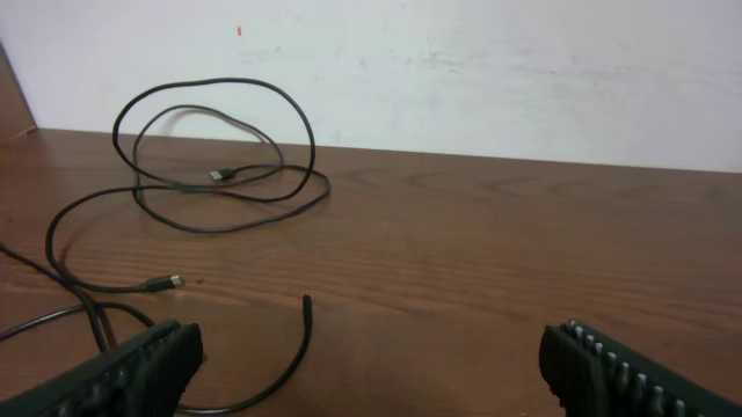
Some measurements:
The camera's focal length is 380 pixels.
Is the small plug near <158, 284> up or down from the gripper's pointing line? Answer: Down.
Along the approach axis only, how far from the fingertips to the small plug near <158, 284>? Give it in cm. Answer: Around 18.9 centimetres.
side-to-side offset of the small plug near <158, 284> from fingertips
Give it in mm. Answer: Left 185 millimetres.
